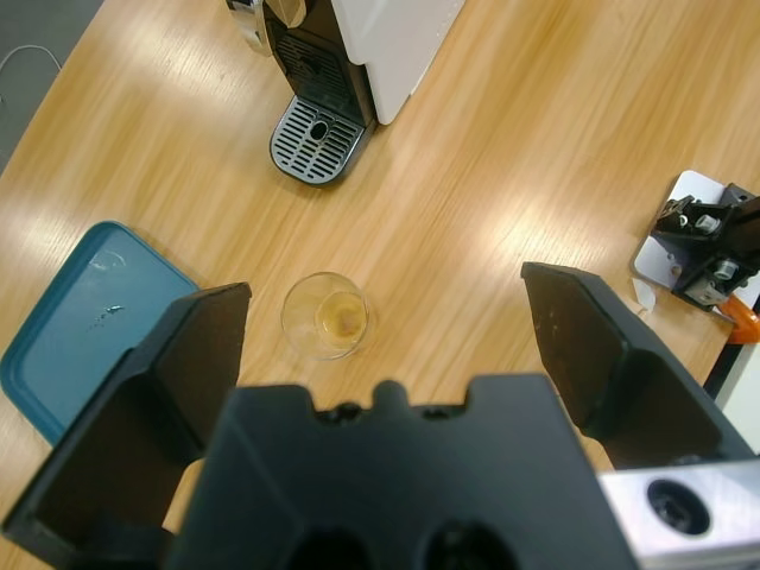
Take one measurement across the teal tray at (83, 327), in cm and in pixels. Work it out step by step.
Real span: about 24.0 cm
Opposite edges: (12, 402), (151, 250)
Span in the image = sqrt((151 - 12)^2 + (402 - 250)^2) = 206 px
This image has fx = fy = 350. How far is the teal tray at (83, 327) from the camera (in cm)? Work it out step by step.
Distance = focal length * real span / span in the image = 350 * 24.0 / 206 = 40.8 cm
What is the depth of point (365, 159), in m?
0.372
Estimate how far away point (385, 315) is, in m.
0.357
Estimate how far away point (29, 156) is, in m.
0.422
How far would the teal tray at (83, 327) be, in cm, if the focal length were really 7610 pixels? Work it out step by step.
Distance = focal length * real span / span in the image = 7610 * 24.0 / 206 = 886.6 cm
